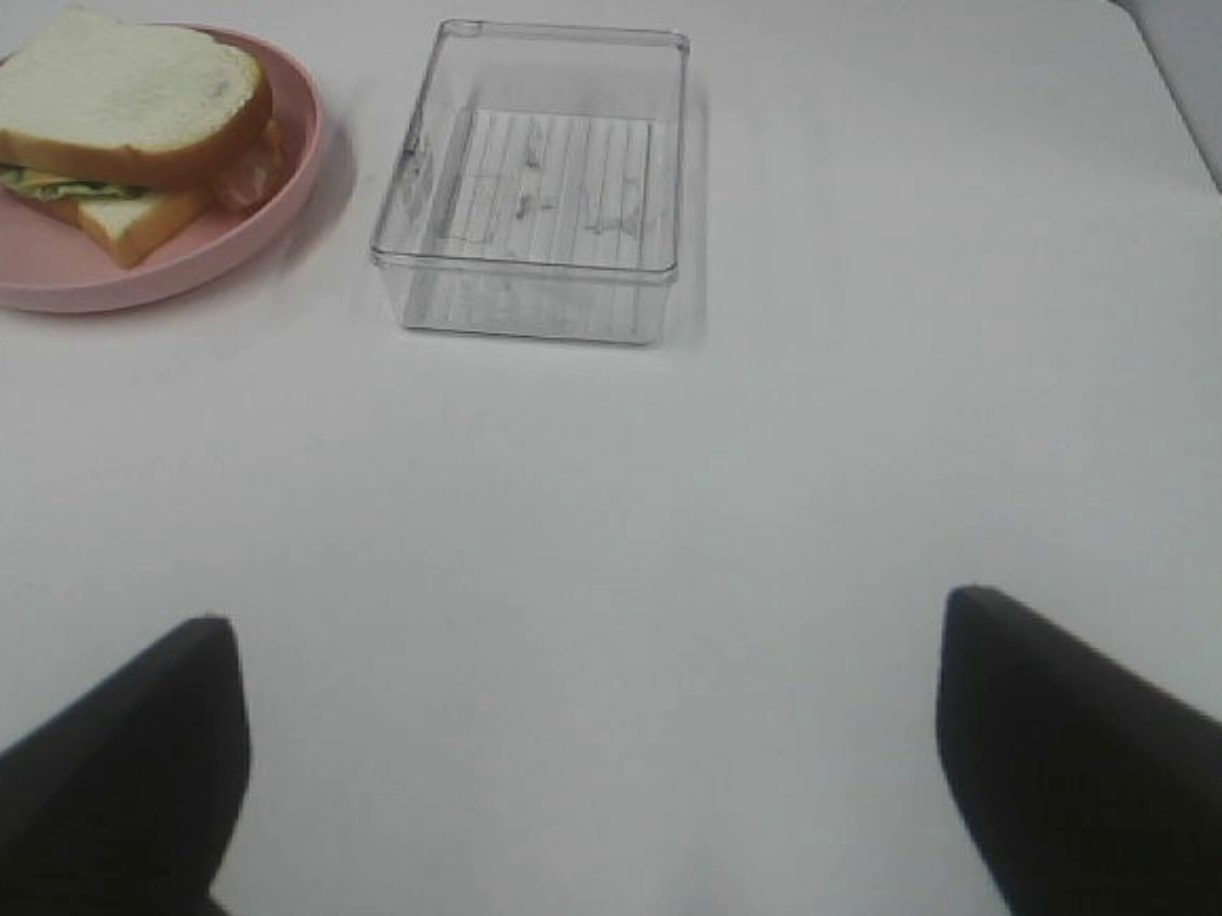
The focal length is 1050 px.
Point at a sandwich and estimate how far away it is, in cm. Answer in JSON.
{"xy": [123, 127], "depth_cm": 48.7}
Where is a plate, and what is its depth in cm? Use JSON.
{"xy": [1, 250], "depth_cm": 50.5}
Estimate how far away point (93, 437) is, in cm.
44.1
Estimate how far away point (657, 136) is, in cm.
57.4
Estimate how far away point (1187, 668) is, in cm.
37.5
